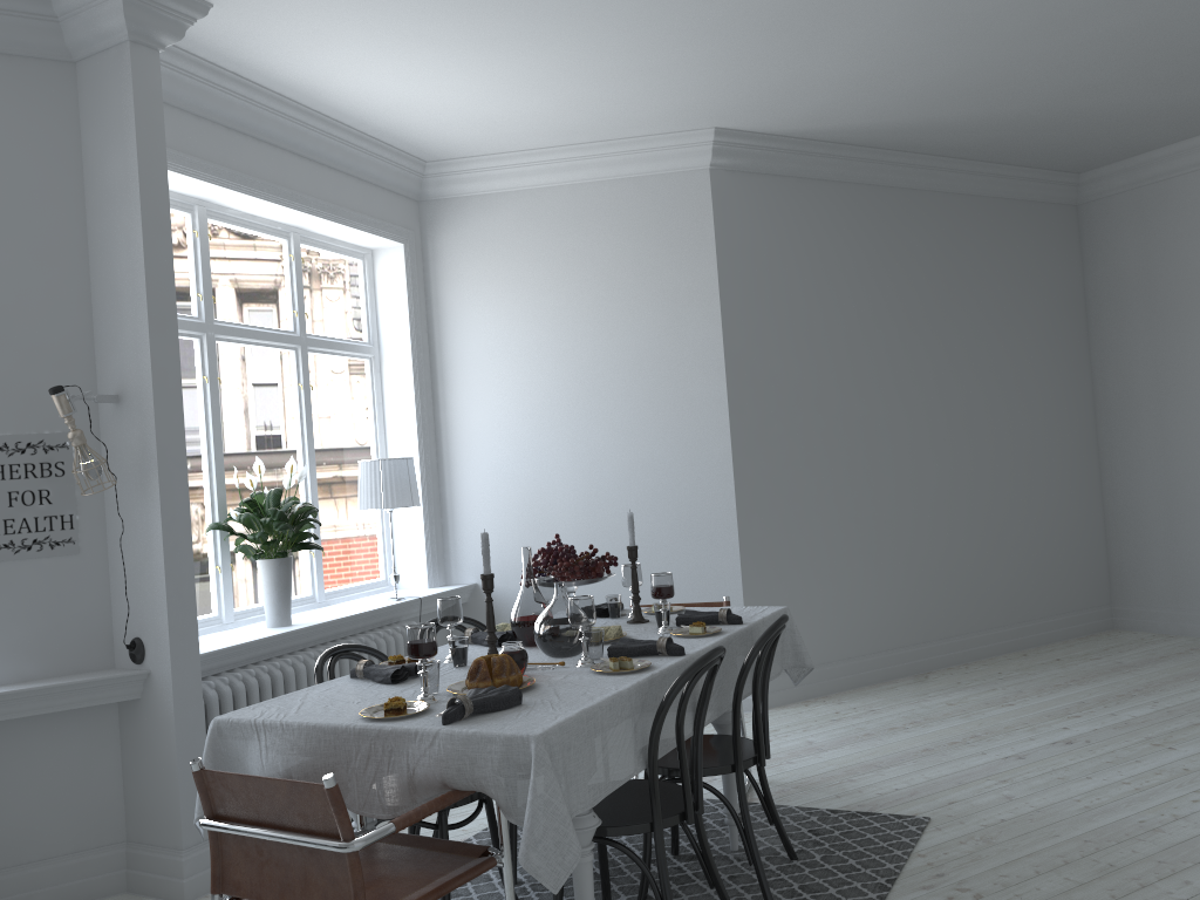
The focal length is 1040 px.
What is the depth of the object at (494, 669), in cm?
295.6
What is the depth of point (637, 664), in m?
3.113
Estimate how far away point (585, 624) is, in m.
3.189
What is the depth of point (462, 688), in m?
2.950
